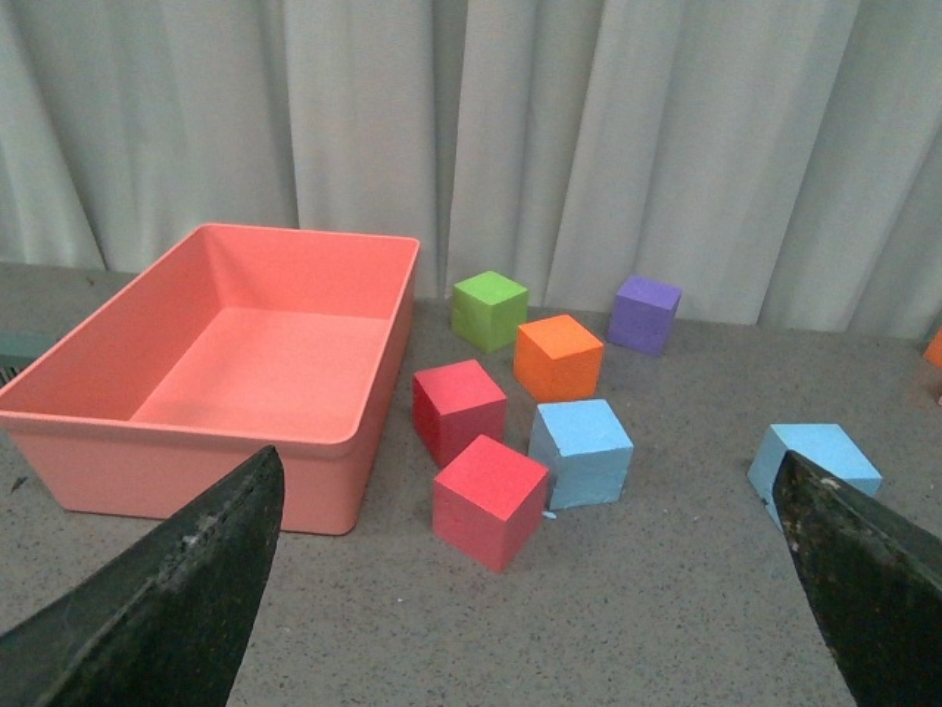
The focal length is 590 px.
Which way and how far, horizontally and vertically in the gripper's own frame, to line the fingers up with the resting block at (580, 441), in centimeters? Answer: In gripper coordinates, pointing the fingers straight at the resting block at (580, 441) calls for a shift of 7.5 cm to the right and 20.3 cm down.
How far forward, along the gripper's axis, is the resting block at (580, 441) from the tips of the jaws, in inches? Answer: Around 10.8 in to go.
